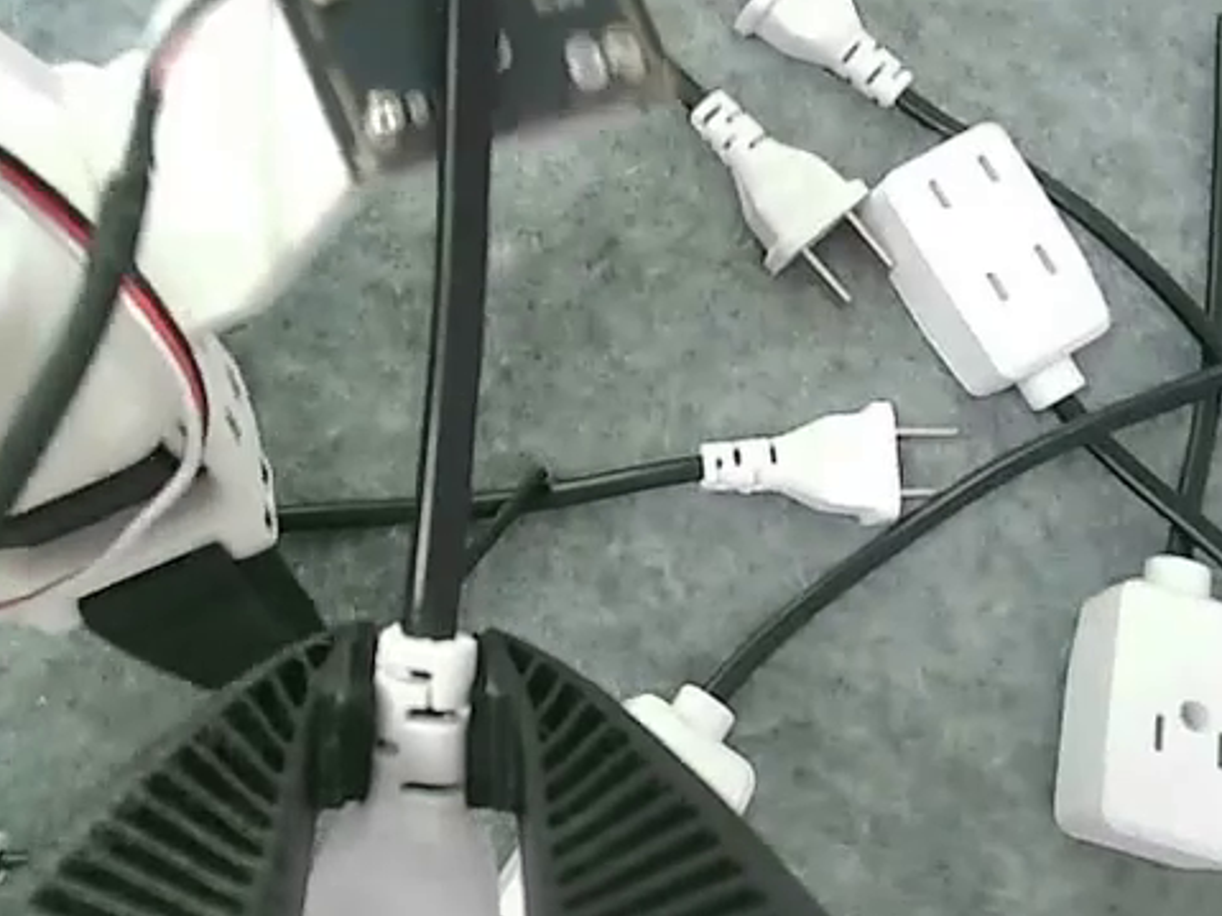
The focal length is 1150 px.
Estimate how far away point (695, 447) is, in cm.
24.2
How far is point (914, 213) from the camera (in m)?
0.232
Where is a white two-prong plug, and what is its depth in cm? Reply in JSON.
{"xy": [401, 884], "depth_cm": 12.7}
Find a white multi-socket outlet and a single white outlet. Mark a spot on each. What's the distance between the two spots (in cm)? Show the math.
White multi-socket outlet: pixel (986, 248), depth ≈ 23.0 cm
Single white outlet: pixel (1167, 720), depth ≈ 21.3 cm
Offset across the image ≈ 9.4 cm
Depth offset = 23.0 - 21.3 = 1.7 cm
Straight-line distance = sqrt(offset across the image^2 + depth offset^2) = sqrt(9.4^2 + 1.7^2) = 9.6 cm
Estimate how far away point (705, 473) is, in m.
0.231
